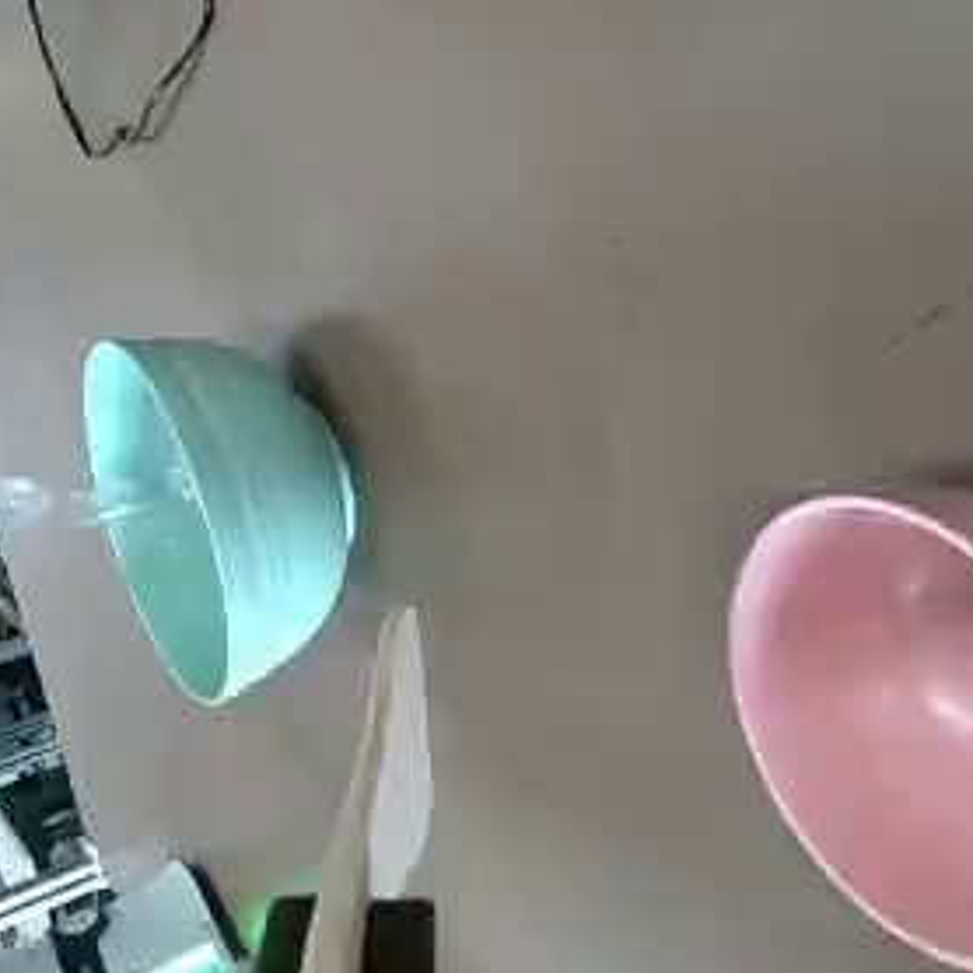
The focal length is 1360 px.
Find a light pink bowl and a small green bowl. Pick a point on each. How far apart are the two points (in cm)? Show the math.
Light pink bowl: at (960, 691), depth ≈ 36.2 cm
Small green bowl: at (218, 474), depth ≈ 62.5 cm
Offset across the image ≈ 24.8 cm
Depth offset = 62.5 - 36.2 = 26.3 cm
Total distance = √(offset across the image² + depth offset²) = √(24.8² + 26.3²) = 36.1 cm
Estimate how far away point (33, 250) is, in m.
1.19
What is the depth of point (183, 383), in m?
0.65
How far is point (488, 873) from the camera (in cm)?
70.4
